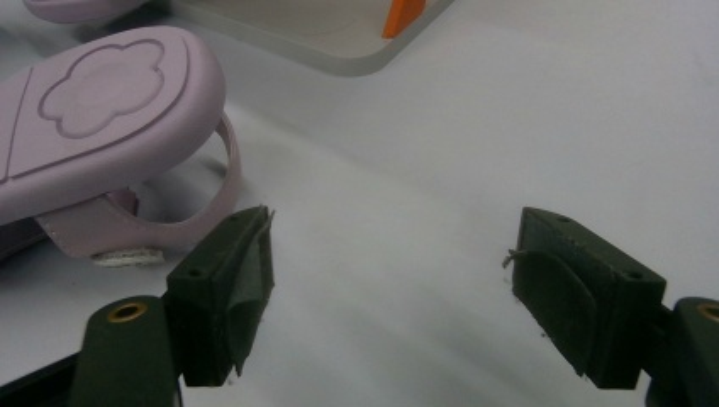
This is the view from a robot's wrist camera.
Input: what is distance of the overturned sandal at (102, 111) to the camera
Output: 4.0 inches
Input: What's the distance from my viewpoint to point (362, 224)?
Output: 6.0 inches
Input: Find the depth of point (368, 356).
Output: 4.8 inches
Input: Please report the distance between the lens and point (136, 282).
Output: 5.6 inches
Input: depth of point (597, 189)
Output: 6.3 inches
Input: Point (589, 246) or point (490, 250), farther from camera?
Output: point (490, 250)
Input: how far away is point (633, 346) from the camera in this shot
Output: 2.6 inches
